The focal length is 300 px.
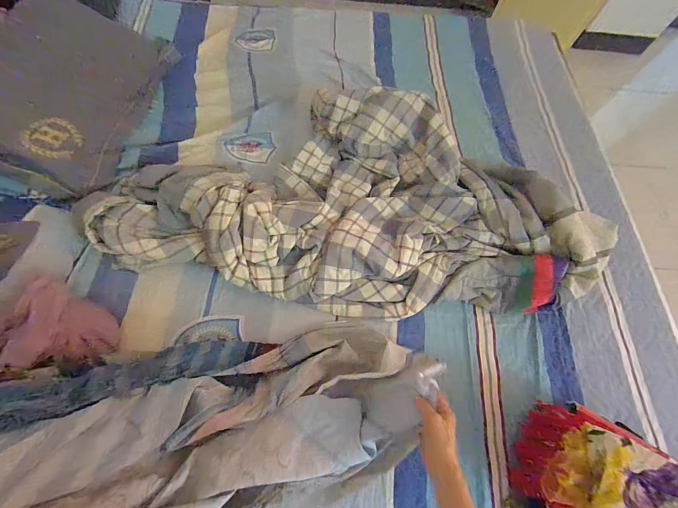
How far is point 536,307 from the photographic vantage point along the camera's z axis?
719mm

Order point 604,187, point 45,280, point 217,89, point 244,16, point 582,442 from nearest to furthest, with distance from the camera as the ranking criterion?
1. point 582,442
2. point 45,280
3. point 604,187
4. point 217,89
5. point 244,16

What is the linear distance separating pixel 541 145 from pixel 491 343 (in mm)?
696

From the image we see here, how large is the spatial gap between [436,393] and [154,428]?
46.4 cm

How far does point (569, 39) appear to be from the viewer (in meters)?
1.605

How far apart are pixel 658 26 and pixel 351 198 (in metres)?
2.315

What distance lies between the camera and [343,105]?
0.844 meters

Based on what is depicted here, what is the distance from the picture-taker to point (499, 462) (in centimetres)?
62.7

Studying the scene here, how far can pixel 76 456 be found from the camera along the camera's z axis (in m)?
0.402

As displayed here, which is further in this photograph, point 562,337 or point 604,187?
point 604,187

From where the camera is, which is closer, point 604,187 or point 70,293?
point 70,293

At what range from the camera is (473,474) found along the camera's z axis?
60.9cm

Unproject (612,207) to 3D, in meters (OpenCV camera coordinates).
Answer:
(0.791, -0.136, 0.874)

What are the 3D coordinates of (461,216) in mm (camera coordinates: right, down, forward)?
(304, -93, 751)

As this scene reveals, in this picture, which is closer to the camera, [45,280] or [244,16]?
[45,280]

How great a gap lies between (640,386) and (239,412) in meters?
0.880

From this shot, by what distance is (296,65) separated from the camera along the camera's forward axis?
1.067 metres

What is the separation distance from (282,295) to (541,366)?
2.074ft

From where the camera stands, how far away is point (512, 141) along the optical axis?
3.056ft

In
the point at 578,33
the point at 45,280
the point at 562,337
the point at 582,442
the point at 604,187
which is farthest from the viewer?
the point at 578,33

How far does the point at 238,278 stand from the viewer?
2.315 feet

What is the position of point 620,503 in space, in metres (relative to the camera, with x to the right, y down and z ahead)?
(0.436, 0.387, 0.468)

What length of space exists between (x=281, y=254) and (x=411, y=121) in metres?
0.512
